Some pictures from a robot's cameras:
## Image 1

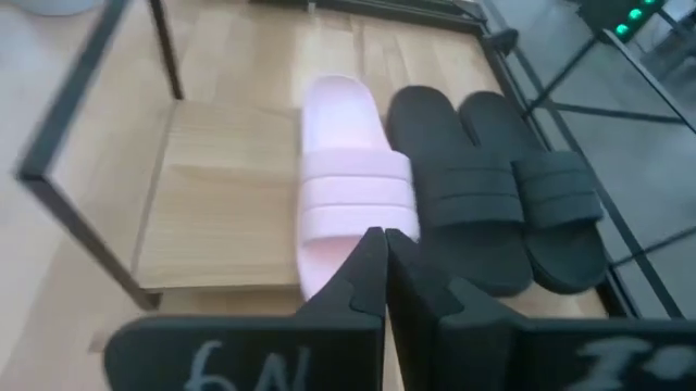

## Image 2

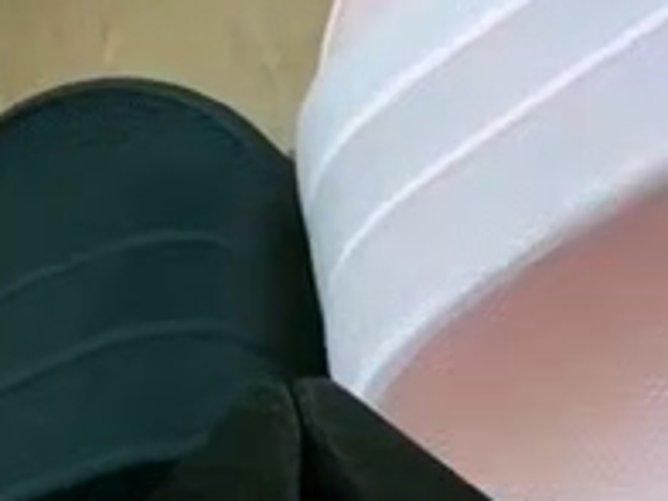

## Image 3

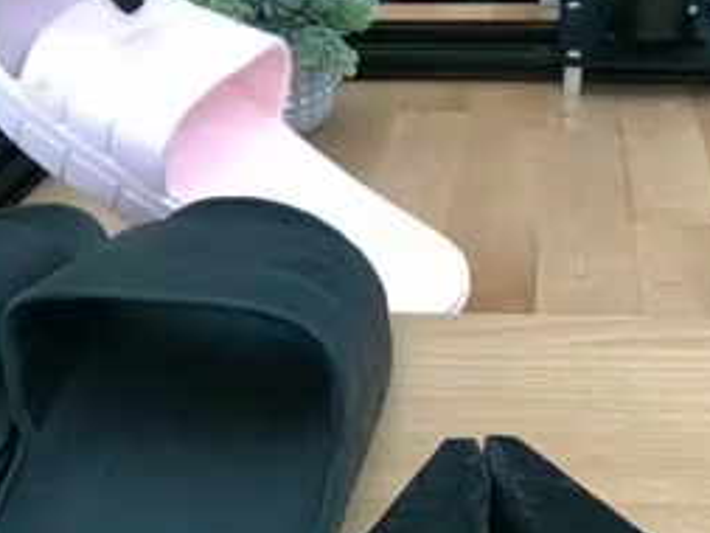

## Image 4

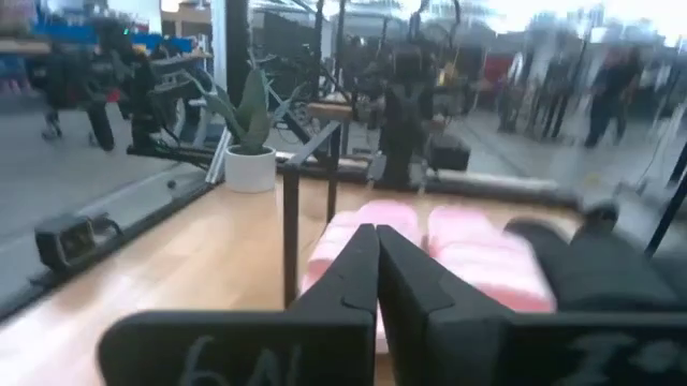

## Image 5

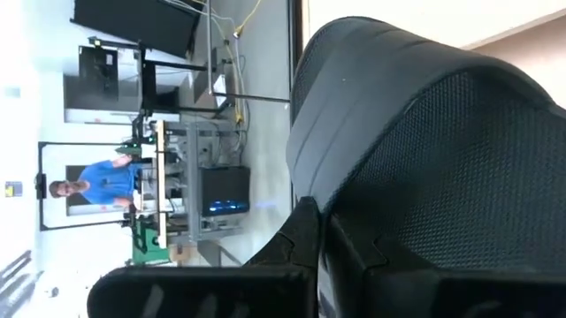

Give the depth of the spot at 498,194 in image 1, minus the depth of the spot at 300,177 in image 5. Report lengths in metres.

0.161 meters.

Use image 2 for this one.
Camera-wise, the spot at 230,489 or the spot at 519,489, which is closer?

The spot at 230,489.

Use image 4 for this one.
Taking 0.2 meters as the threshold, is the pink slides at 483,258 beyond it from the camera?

Yes.

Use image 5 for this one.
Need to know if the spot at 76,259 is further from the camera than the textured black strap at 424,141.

Yes.

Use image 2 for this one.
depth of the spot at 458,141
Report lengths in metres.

~0.159 meters.

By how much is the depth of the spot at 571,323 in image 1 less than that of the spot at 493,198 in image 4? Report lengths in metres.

0.688 meters.

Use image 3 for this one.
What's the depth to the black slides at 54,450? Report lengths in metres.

~0.235 meters.

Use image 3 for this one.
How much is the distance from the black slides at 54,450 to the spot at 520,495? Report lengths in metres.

~0.179 meters.

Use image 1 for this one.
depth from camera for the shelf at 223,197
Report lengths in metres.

~0.301 meters.

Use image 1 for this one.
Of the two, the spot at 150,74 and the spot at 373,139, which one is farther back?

The spot at 150,74.

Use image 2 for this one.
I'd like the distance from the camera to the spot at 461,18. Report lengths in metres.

~0.172 meters.

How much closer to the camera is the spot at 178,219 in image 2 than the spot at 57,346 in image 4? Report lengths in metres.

0.104 meters.

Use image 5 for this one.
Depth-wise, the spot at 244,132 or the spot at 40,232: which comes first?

The spot at 244,132.

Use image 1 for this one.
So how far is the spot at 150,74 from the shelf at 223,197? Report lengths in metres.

~0.229 meters.

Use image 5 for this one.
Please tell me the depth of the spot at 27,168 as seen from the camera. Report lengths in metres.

~3.761 meters.

